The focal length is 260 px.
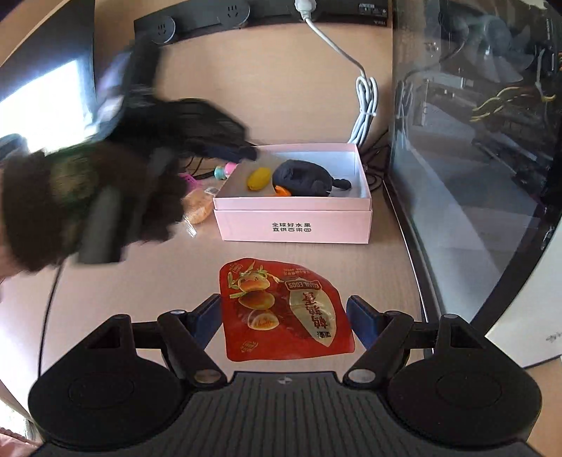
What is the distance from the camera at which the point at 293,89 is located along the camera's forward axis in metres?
0.422

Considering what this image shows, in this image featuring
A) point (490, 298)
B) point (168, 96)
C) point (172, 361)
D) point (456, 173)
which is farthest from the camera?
point (168, 96)

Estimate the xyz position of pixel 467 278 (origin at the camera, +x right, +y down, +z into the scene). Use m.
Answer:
(0.138, 0.029, 0.164)

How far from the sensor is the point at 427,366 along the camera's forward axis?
5.6 cm

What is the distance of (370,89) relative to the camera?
0.358m

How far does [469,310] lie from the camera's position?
0.152 meters

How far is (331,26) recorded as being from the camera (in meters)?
0.332

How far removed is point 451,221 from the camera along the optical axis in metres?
0.200

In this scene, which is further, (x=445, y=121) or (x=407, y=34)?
(x=407, y=34)

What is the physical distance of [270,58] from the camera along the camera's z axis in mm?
388

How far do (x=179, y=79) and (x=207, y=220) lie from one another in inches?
12.18

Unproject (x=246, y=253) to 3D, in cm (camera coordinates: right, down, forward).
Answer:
(-5.1, 1.7, 33.1)

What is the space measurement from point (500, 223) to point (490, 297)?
0.047 meters

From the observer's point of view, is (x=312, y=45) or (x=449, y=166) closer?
(x=449, y=166)

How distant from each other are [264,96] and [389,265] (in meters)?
0.369

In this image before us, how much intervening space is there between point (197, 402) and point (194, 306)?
238mm

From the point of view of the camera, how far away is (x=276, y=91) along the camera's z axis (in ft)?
1.405

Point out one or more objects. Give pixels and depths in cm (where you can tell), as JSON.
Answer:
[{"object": "pink box", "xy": [293, 225], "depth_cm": 32.3}, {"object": "red snack pouch", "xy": [284, 310]}, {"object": "white cord", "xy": [365, 105]}]
